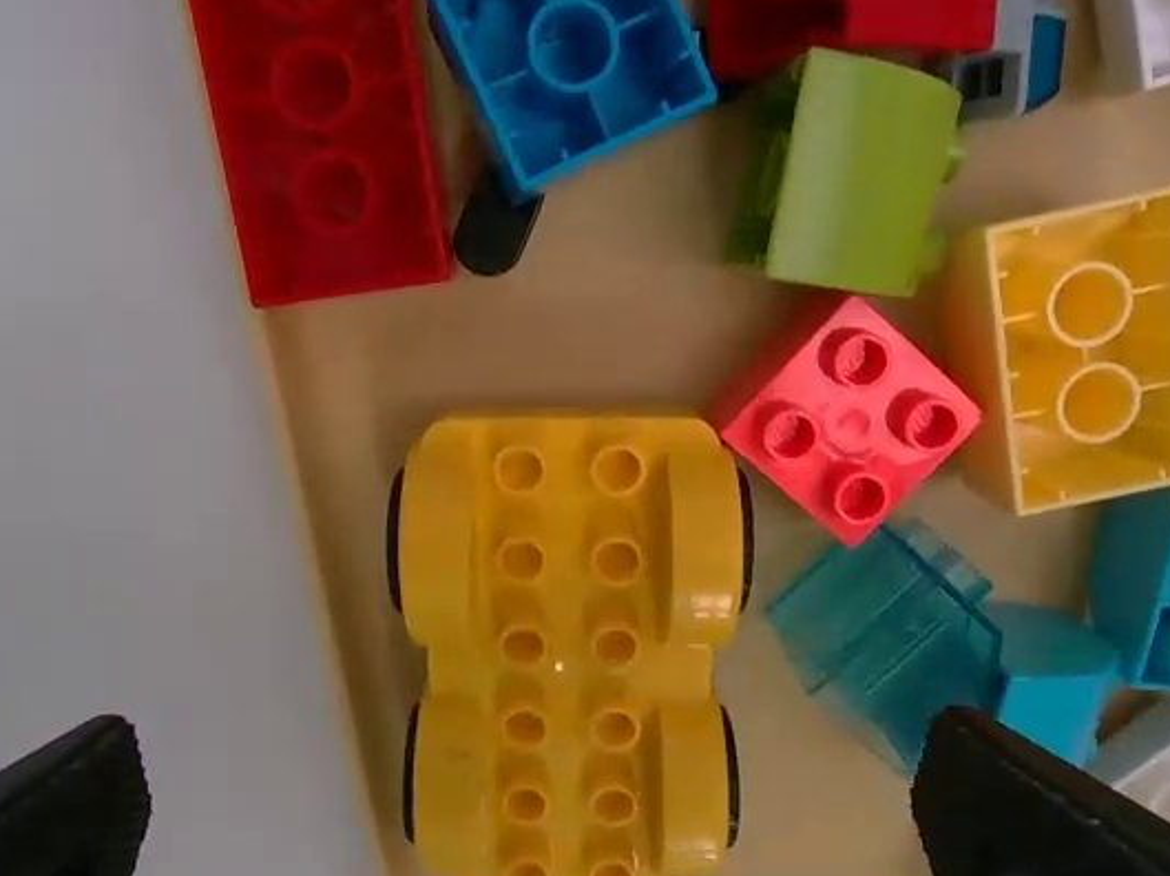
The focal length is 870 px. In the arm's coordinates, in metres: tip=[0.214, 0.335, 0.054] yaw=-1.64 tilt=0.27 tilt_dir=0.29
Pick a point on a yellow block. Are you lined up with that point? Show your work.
Yellow block: at (1014, 386)
Going straight down, the gripper lands at: (564, 584)
Offset right in the image ≈ 0.077 m
Offset up in the image ≈ 0.032 m
Image right, in the arm's axes = (cos(yaw), sin(yaw)) = (cos(-1.64), sin(-1.64)) = (-0.069, -0.998)
Image up, in the arm's axes = (-sin(yaw), cos(yaw)) = (0.998, -0.069)
Move = offset right × image right + offset up × image up = 0.077 × (-0.069, -0.998) + 0.032 × (0.998, -0.069) = (0.027, -0.079) m
Target = tip + move = (0.214, 0.335) + (0.027, -0.079) = (0.241, 0.256) m
Length of the move = √(0.027² + (-0.079)²) = 0.083 m
Lined up (within 0.02 m)? 0.083 ≥ 0.02, so no
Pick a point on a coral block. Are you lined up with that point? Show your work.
Coral block: at (848, 419)
Going straight down, the gripper lands at: (564, 584)
Offset right in the image ≈ 0.048 m
Offset up in the image ≈ 0.027 m
Image right, in the arm's axes = (cos(yaw), sin(yaw)) = (cos(-1.64), sin(-1.64)) = (-0.069, -0.998)
Image up, in the arm's axes = (-sin(yaw), cos(yaw)) = (0.998, -0.069)
Move = offset right × image right + offset up × image up = 0.048 × (-0.069, -0.998) + 0.027 × (0.998, -0.069) = (0.024, -0.050) m
Target = tip + move = (0.214, 0.335) + (0.024, -0.050) = (0.238, 0.285) m
Length of the move = √(0.024² + (-0.050)²) = 0.055 m
Lined up (within 0.02 m)? 0.055 ≥ 0.02, so no
